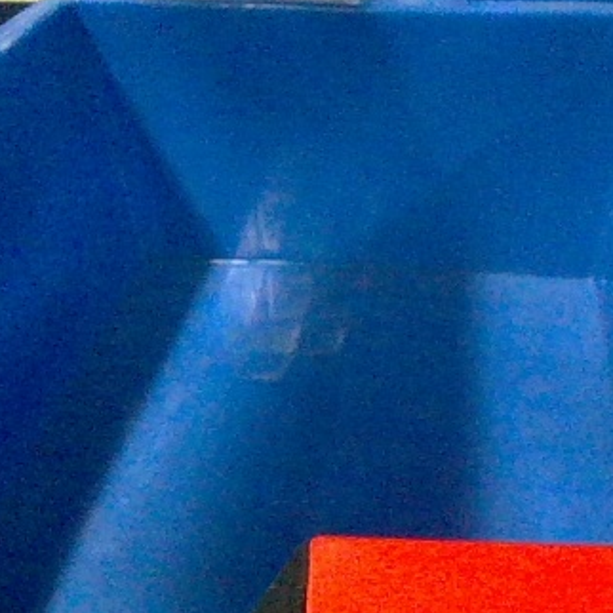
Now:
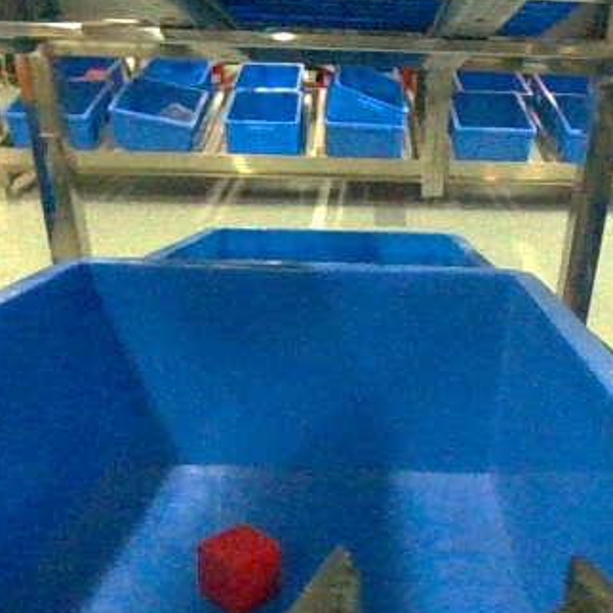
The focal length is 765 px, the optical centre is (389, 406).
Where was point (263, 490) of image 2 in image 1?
[318, 299]
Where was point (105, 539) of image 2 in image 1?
[136, 366]
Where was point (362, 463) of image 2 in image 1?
[437, 262]
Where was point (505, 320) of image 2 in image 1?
out of view
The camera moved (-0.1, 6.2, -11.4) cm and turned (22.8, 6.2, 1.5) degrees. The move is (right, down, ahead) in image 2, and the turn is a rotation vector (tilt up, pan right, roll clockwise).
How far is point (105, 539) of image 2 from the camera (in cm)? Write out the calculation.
Match in image 1: (136, 366)
Lens distortion: small
Corrected for the turn = (136, 366) rotated by (-22.8, -6.2, -1.5) degrees = (22, 696)
Disparity in y = 696 - 539 = 157 px
Pixels from centre = 696 - 406 = 290 px
Depth = (focal length * move down - pixels from centre * move ahead) / disparity = (765 * 6.2 - 290 * (-11.4)) / 157 = (4743 - (-3306)) / 157 = 8049 / 157 = 51.3 cm
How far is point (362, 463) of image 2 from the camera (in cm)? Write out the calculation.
Match in image 1: (437, 262)
Lens distortion: small
Corrected for the turn = (437, 262) rotated by (-22.8, -6.2, -1.5) degrees = (353, 571)
Disparity in y = 571 - 463 = 108 px
Pixels from centre = 571 - 406 = 165 px
Depth = (focal length * move down - pixels from centre * move ahead) / disparity = (765 * 6.2 - 165 * (-11.4)) / 108 = (4743 - (-1881)) / 108 = 6624 / 108 = 61.3 cm
